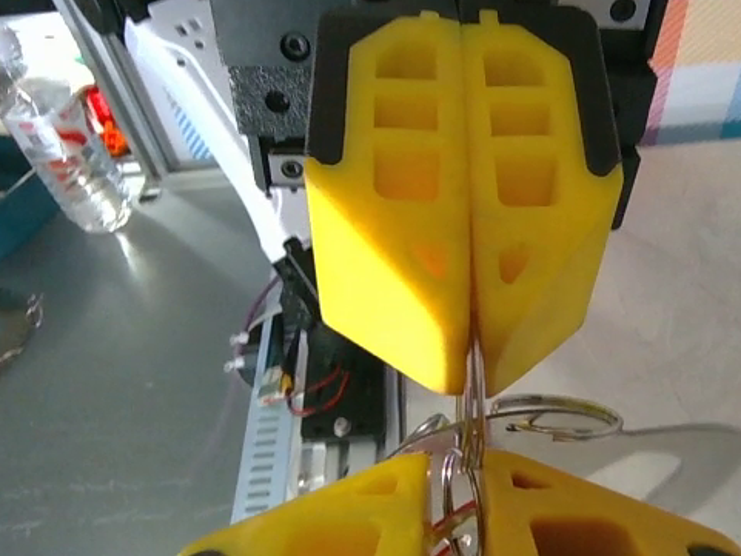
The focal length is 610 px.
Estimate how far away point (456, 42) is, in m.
0.108
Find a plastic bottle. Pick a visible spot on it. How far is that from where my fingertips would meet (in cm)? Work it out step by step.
Where the fingertips would meet: at (453, 487), depth ≈ 9.3 cm
Plastic bottle: at (45, 117), depth ≈ 58.4 cm
Forward = object depth − fingertip depth = 58.4 − 9.3 = 49.1 cm
Right of the fingertips ≈ -39.0 cm
Down from the fingertips ≈ -17.3 cm
Total distance = √(forward² + right² + down²) = √(49.1² + (-39.0)² + (-17.3)²) = 65.0 cm
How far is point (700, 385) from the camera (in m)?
0.515
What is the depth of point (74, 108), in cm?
60.8
